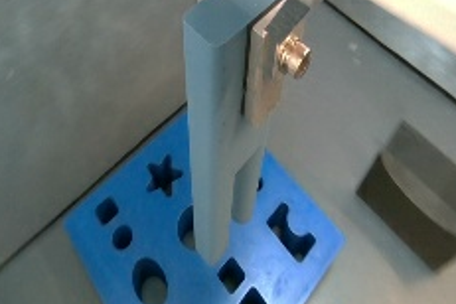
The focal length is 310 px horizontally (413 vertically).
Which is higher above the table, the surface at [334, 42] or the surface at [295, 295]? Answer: The surface at [295, 295]
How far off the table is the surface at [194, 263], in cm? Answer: 4.9 cm
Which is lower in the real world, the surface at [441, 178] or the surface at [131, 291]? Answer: The surface at [441, 178]
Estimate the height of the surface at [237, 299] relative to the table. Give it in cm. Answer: 5.0 cm
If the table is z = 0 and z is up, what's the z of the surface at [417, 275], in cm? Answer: 0.0 cm
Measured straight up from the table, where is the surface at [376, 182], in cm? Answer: 3.8 cm
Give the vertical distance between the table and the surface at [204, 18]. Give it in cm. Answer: 29.7 cm
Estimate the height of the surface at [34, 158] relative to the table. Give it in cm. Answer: 5.3 cm
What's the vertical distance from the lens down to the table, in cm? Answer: 37.3 cm
